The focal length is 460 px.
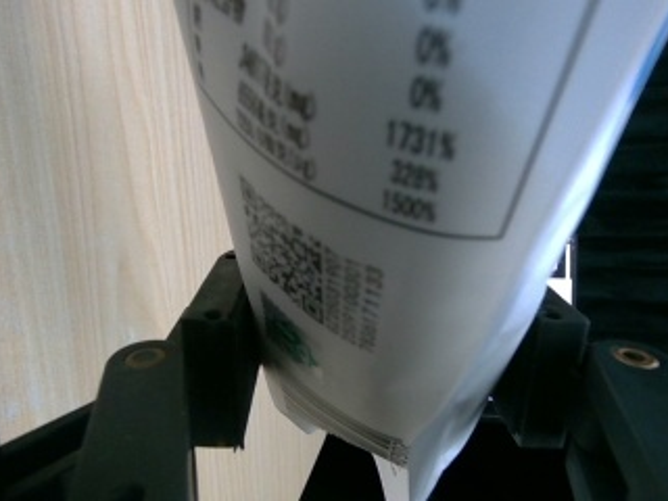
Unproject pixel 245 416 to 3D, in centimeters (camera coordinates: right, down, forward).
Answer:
(-1.6, 3.0, 8.1)

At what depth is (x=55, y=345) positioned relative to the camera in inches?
6.40

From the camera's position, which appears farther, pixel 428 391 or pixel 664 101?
pixel 664 101

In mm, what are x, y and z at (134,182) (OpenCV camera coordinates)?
(-91, -31, 204)

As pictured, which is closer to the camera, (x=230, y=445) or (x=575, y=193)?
(x=575, y=193)

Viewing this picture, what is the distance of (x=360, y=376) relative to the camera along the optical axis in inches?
2.72

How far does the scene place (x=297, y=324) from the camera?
69 millimetres

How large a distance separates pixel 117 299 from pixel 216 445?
0.452 ft

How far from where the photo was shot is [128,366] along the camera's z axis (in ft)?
0.215

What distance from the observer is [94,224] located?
18.0 cm

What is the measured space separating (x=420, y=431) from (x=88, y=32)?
7.50 inches

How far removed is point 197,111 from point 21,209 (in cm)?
12.7

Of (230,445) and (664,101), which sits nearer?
(230,445)

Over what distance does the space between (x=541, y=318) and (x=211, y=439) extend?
5.8cm

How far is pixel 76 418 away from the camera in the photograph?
0.217 ft

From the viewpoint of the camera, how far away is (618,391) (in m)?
0.061

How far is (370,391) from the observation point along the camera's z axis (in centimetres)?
7.1

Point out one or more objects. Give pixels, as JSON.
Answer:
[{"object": "white film", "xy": [372, 209]}]
